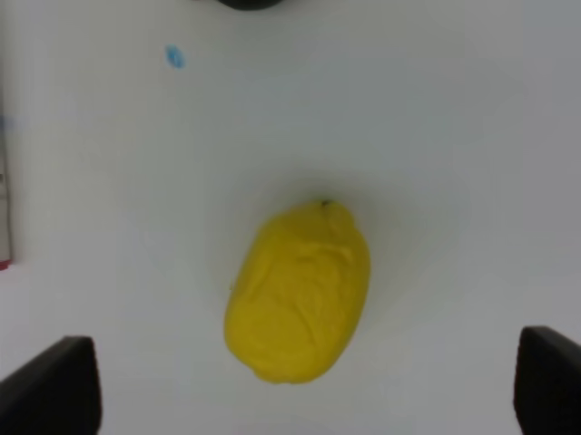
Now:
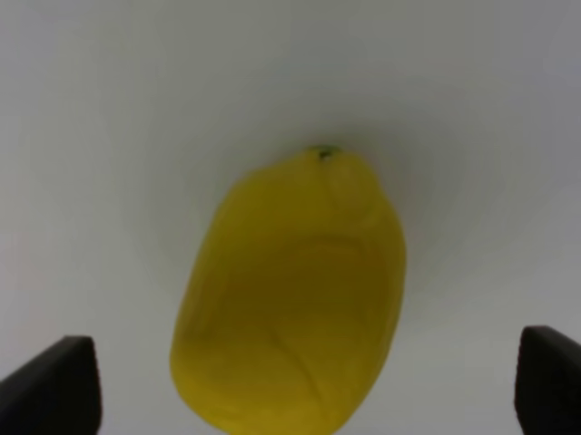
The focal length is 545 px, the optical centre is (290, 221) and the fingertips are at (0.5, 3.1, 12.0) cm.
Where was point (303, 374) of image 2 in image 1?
[306, 329]
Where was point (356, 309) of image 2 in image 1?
[339, 289]
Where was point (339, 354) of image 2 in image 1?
[328, 317]
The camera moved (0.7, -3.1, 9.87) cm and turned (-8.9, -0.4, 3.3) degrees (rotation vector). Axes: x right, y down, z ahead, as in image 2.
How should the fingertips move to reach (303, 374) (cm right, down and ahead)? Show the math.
In image 1: (306, 329)
Lens distortion: small
Corrected for the turn = (306, 329) rotated by (8.9, 0.4, -3.3) degrees = (313, 242)
Parallax in y = 242 - 374 = -132 px
Pixels from centre = 242 - 221 = 21 px
Depth = (focal length × move down - pixels from centre × move ahead) / parallax = (545 × (-3.1) - 21 × 9.87) / (-132) = (-1689.5 - 207.27) / (-132) = -1896.77 / (-132) = 14.4 cm
Right of the camera = (x - centre x) × depth / focal length = (303 - 290) × 14.4 / 545 = 0.3 cm
Down from the camera = (y - centre y) × depth / focal length = (374 - 221) × 14.4 / 545 = 4.0 cm
Offset = (right, down, depth) - fingertips = (0.3, 4.0, 14.4) - (0.5, 3.1, 12.0) = (-0.2, 0.9, 2.4) cm
Between the fingers? no
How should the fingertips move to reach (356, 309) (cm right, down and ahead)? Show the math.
In image 1: (339, 289)
Lens distortion: small
Corrected for the turn = (339, 289) rotated by (8.9, 0.4, -3.3) degrees = (344, 201)
Parallax in y = 201 - 309 = -108 px
Pixels from centre = 201 - 221 = -20 px
Depth = (focal length × move down - pixels from centre × move ahead) / parallax = (545 × (-3.1) - (-20) × 9.87) / (-108) = (-1689.5 - (-197.4)) / (-108) = -1492.1 / (-108) = 13.8 cm
Right of the camera = (x - centre x) × depth / focal length = (356 - 290) × 13.8 / 545 = 1.7 cm
Down from the camera = (y - centre y) × depth / focal length = (309 - 221) × 13.8 / 545 = 2.2 cm
Offset = (right, down, depth) - fingertips = (1.7, 2.2, 13.8) - (0.5, 3.1, 12.0) = (1.2, -0.9, 1.8) cm
Between the fingers? no
